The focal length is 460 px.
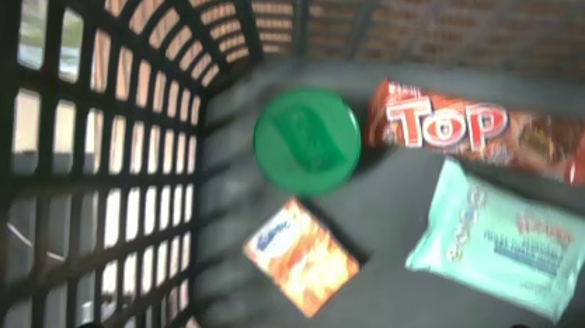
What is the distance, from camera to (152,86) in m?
0.254

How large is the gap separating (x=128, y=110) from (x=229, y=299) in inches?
6.99

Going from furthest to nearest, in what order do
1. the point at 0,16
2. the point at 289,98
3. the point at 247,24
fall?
the point at 247,24 > the point at 289,98 > the point at 0,16

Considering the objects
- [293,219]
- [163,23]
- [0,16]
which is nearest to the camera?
[0,16]

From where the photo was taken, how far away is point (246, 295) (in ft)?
1.140

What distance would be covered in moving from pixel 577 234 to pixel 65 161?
1.118ft

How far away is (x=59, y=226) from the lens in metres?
0.182

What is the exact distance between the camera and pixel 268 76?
0.354 m

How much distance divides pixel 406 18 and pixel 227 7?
0.103 metres

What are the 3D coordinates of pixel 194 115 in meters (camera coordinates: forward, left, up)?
(0.330, 0.070, 0.034)

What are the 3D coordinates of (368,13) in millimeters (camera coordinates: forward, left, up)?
(265, -44, 86)

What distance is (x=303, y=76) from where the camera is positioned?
1.163 feet

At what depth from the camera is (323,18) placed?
278mm

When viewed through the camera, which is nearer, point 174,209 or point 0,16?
point 0,16

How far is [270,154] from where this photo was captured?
0.269 m

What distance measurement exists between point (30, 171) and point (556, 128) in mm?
347

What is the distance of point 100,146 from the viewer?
212 millimetres

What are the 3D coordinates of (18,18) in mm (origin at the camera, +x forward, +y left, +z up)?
(147, 86, 46)

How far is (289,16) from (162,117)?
9.7 cm

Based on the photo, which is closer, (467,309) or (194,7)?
(194,7)

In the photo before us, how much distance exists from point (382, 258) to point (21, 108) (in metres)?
0.269

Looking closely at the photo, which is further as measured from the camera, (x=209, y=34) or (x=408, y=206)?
(x=408, y=206)

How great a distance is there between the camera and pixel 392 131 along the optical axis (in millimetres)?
340
